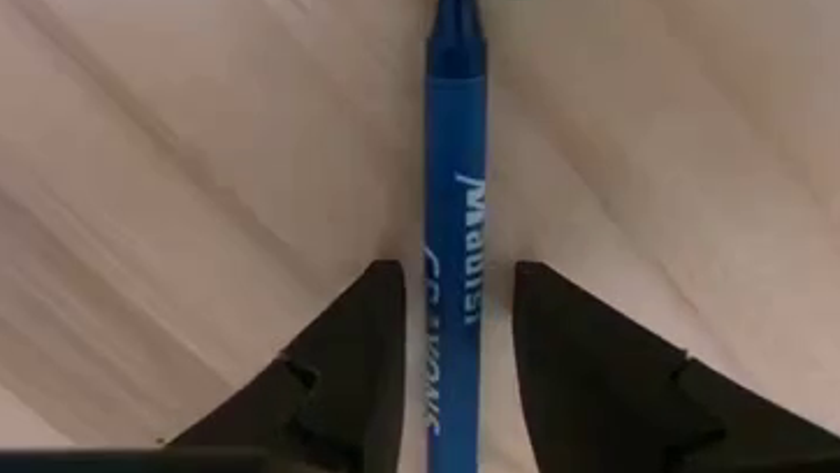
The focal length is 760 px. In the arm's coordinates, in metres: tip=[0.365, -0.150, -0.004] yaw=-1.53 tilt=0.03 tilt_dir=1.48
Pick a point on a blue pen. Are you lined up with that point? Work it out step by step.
Blue pen: pixel (455, 242)
Spot straight below the gripper: (468, 290)
Offset right in the image ~ -0.004 m
Offset up in the image ~ 0.012 m
Image right, in the arm's axes = (cos(yaw), sin(yaw)) = (cos(-1.53), sin(-1.53)) = (0.041, -0.999)
Image up, in the arm's axes = (-sin(yaw), cos(yaw)) = (0.999, 0.041)
Move = offset right * image right + offset up * image up = -0.004 * (0.041, -0.999) + 0.012 * (0.999, 0.041) = (0.012, 0.004) m
New position = tip + move = (0.365, -0.150) + (0.012, 0.004) = (0.377, -0.146) m
Length of the move = sqrt(0.012**2 + 0.004**2) = 0.013 m
Lined up (within 0.02 m)? 0.013 < 0.02, so yes
